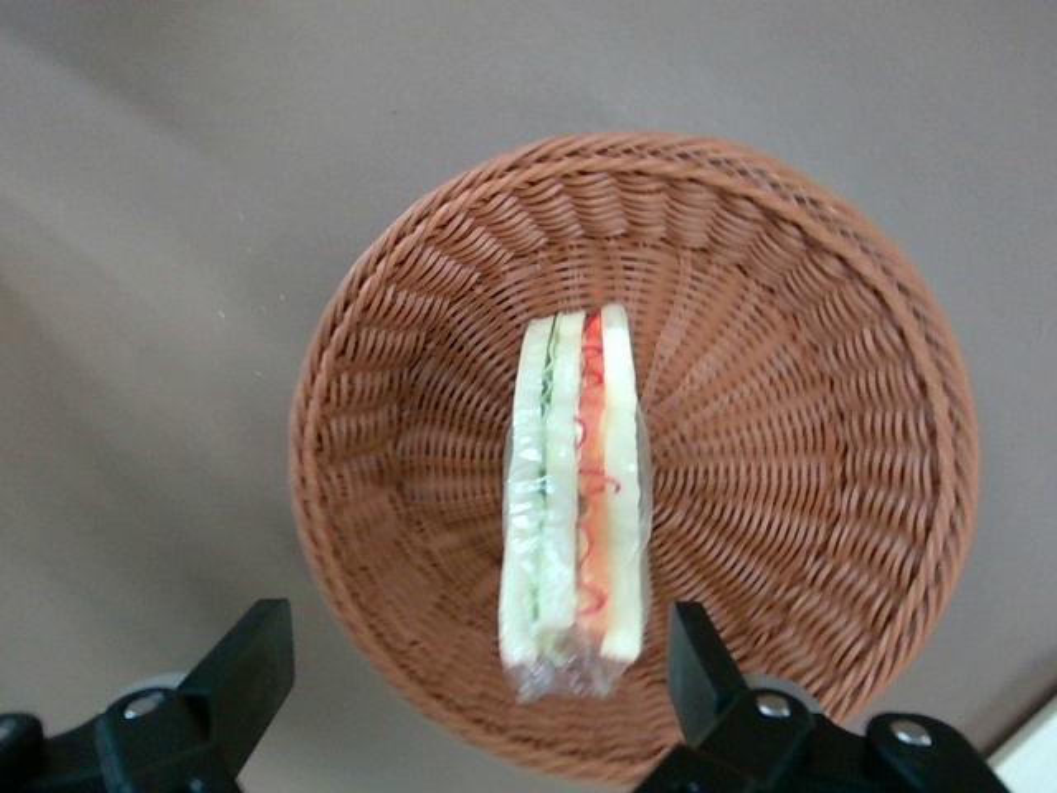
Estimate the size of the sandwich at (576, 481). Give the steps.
Physical size ≈ 15.5 cm
Edges: (572, 692), (580, 310)
Size in pixels = √((580 − 572)² + (692 − 310)²) = 382 px
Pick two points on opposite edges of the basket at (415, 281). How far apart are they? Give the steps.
Physical size ≈ 28.9 cm
Edges: (305, 546), (956, 353)
Size in pixels = √((956 − 305)² + (546 − 353)²) = 679 px
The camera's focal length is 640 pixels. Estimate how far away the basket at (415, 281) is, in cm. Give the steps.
Depth = focal length × physical size ÷ size in pixels = 640 × 28.9 ÷ 679 = 27.2 cm
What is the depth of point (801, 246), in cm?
25.5
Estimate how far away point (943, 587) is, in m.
0.26
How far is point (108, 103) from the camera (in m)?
0.33
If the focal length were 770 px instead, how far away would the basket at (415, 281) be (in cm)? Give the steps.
Depth = focal length × physical size ÷ size in pixels = 770 × 28.9 ÷ 679 = 32.8 cm
